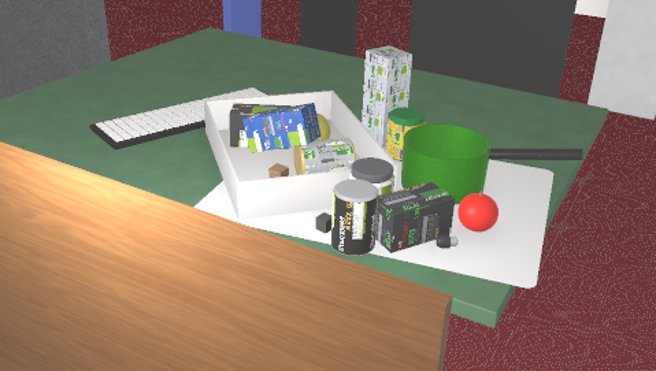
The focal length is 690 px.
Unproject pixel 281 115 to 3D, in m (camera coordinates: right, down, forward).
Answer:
(-0.087, -0.133, 1.301)

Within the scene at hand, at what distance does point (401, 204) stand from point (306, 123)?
27.1cm

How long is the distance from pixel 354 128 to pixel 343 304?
78.0cm

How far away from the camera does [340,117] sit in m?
1.56

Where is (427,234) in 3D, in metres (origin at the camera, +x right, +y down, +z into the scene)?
(0.172, 0.084, 1.174)

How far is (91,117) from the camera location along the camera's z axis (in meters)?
1.62

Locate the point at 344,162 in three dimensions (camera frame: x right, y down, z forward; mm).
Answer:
(33, -46, 1344)

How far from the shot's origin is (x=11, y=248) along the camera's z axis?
1034 mm

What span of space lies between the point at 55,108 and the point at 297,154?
0.68m

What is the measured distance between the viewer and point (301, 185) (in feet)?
4.05

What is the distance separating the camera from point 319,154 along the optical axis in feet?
4.36

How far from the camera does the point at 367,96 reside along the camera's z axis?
150.9cm

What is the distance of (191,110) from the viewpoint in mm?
1630

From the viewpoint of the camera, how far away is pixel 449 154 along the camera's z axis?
142.4 cm

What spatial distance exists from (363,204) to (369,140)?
332 mm

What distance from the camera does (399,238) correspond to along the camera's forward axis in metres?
1.14
